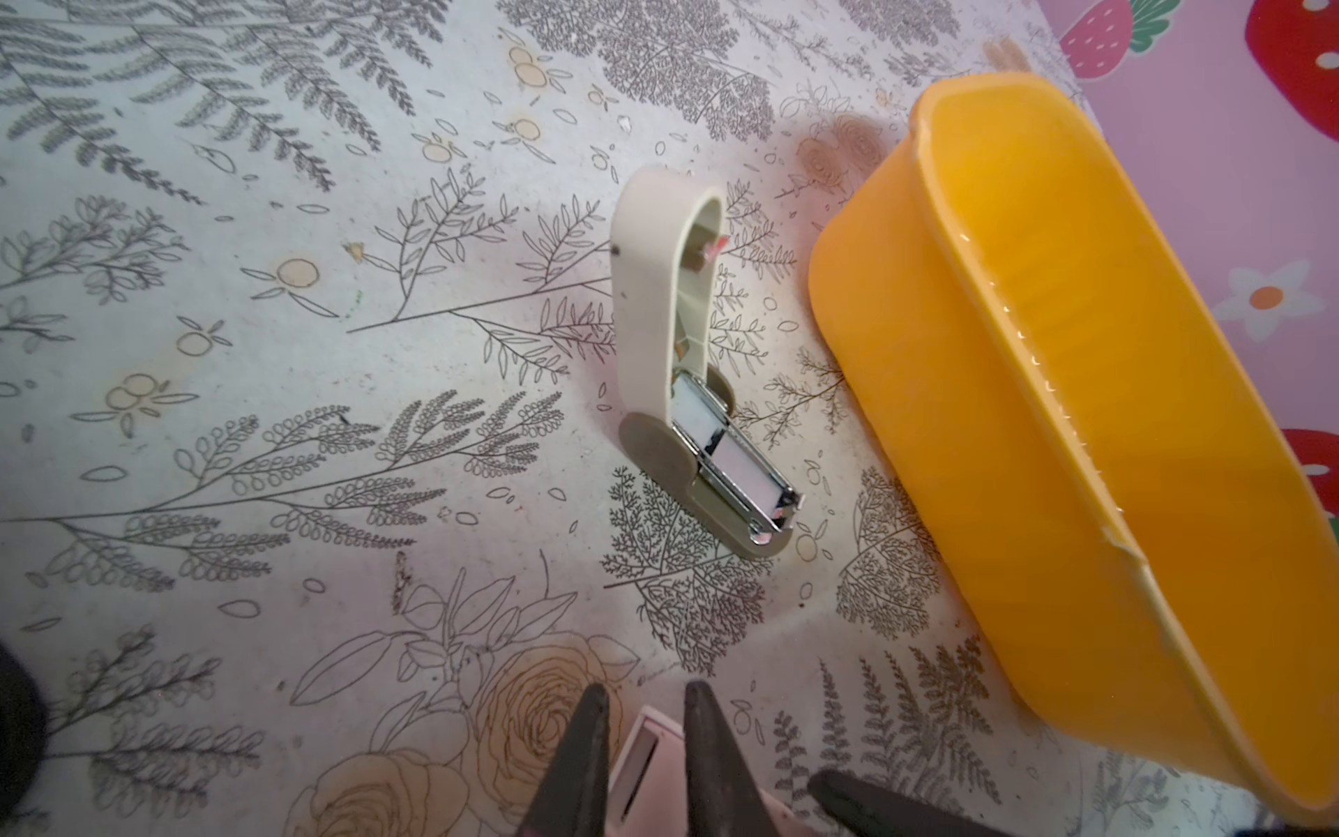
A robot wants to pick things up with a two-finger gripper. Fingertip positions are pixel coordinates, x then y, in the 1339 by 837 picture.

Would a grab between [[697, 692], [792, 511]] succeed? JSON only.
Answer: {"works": false, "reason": "slips"}

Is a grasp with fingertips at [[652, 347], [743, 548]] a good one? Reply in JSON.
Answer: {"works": false, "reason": "finger_hits_object"}

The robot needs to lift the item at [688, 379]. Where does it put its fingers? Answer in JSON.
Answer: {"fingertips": [[551, 179], [794, 454]]}

